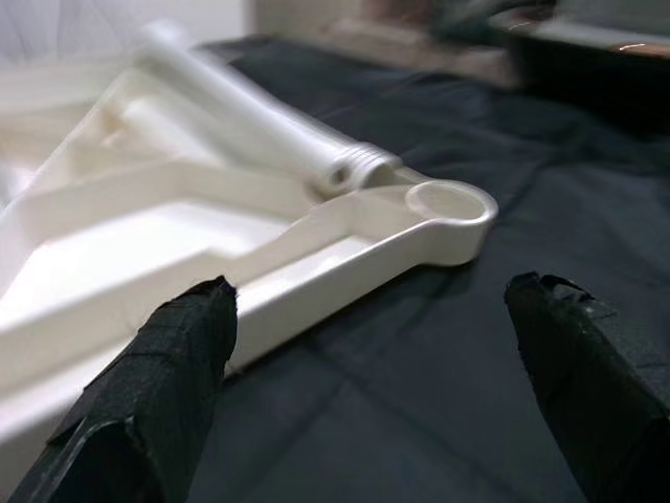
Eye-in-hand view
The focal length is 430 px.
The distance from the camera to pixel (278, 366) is 22.9 cm.
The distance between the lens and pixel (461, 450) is 19.9 cm.
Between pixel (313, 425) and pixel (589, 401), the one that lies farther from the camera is pixel (313, 425).
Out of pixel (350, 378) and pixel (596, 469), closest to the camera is pixel (596, 469).
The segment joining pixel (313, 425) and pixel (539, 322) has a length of 14.5 cm.
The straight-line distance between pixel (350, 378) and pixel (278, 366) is 3.8 cm.
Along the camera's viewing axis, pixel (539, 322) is 8.7 cm out.
